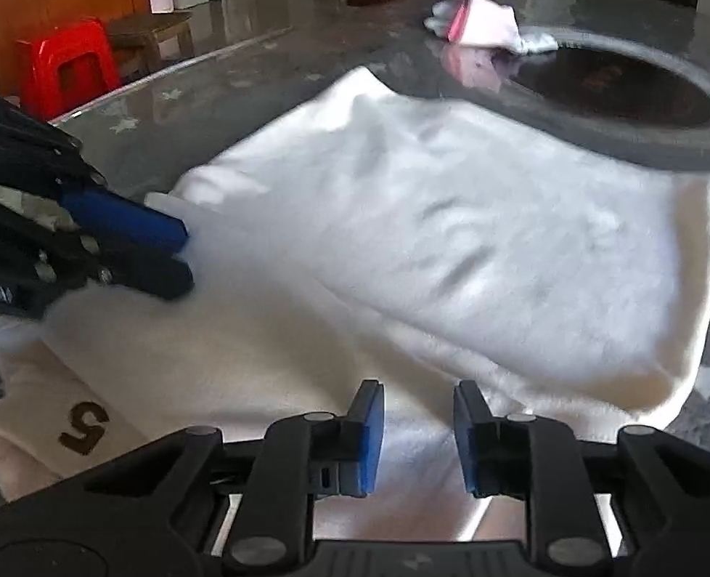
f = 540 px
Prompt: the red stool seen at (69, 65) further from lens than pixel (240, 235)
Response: Yes.

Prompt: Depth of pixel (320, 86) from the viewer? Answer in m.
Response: Estimated at 0.426 m.

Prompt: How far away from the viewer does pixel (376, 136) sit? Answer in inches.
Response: About 13.0 in.

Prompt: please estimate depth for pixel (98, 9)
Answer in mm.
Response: It's roughly 1787 mm from the lens.

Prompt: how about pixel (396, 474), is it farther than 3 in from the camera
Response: Yes.

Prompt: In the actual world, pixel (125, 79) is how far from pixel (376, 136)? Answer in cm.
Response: About 188.0 cm, straight-line.

